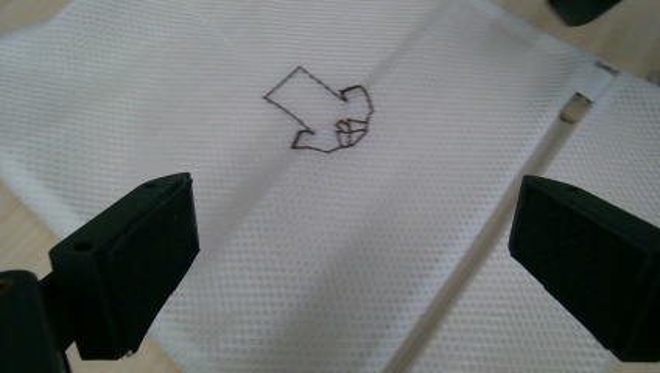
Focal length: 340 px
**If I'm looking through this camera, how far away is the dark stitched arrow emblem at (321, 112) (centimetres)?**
21.5 centimetres

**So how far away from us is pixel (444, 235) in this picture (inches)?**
7.5 inches

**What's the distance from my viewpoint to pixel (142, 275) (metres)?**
0.070 metres

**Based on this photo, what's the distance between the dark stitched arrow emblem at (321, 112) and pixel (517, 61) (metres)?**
0.143 metres

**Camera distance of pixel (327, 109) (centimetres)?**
21.6 centimetres

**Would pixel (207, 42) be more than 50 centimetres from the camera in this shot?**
No

